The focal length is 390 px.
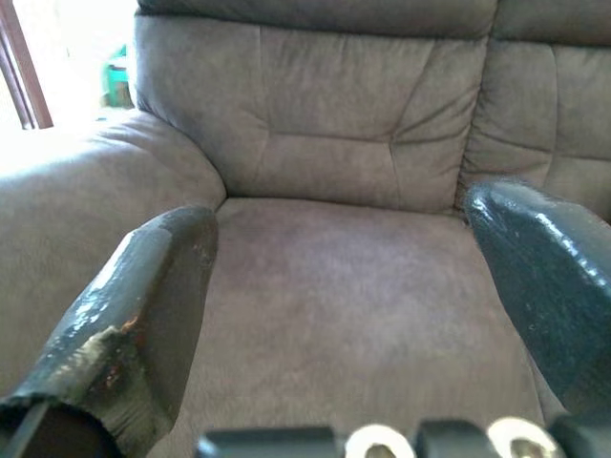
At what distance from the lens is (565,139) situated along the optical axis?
659 millimetres

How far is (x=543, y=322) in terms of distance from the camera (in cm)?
7.2

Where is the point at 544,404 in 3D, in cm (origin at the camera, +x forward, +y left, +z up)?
(39.4, -25.1, -19.0)

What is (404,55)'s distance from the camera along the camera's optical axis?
0.677 m

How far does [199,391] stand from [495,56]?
2.300 feet

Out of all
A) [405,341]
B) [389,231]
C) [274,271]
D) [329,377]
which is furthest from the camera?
[389,231]

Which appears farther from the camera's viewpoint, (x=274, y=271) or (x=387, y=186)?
(x=387, y=186)

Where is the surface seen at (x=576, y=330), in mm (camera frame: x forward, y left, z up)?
(64, -46, -18)

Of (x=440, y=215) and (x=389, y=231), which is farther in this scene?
(x=440, y=215)

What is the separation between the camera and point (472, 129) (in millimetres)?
696

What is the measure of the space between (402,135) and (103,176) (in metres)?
0.495

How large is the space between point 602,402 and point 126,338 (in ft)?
0.250

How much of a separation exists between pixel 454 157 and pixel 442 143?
0.120 ft

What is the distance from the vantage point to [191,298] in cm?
7.9

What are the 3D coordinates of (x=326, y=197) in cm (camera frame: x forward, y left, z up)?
(71.7, -4.3, 4.6)

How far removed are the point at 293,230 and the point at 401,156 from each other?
253mm

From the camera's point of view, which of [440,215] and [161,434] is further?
[440,215]

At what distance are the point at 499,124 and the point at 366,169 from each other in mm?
250

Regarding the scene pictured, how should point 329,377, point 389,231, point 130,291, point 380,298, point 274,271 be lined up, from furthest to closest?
point 389,231
point 274,271
point 380,298
point 329,377
point 130,291

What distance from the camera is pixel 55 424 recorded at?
51mm

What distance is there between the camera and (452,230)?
2.192 feet

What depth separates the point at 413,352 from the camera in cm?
41.3

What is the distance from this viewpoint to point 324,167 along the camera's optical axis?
27.61 inches
